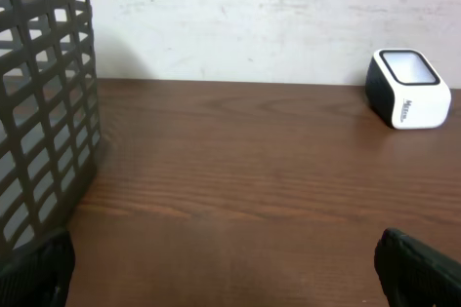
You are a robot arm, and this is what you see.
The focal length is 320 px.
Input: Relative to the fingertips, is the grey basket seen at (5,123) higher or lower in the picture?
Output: higher
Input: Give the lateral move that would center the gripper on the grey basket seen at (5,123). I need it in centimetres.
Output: 13.1 centimetres left
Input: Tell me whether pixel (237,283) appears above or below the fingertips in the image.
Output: below
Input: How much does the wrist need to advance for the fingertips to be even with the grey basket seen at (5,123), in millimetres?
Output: 102 millimetres
